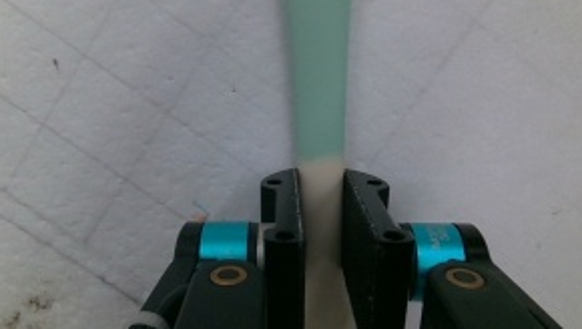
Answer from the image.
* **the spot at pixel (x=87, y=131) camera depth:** 105 millimetres.
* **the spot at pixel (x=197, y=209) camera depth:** 108 millimetres.
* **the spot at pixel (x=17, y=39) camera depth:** 102 millimetres.
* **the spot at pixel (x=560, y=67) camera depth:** 107 millimetres.
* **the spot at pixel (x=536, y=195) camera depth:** 109 millimetres.
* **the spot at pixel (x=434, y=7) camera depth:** 104 millimetres.
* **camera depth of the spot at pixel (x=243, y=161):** 107 millimetres.
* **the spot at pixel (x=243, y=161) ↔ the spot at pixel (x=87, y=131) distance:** 39 millimetres.
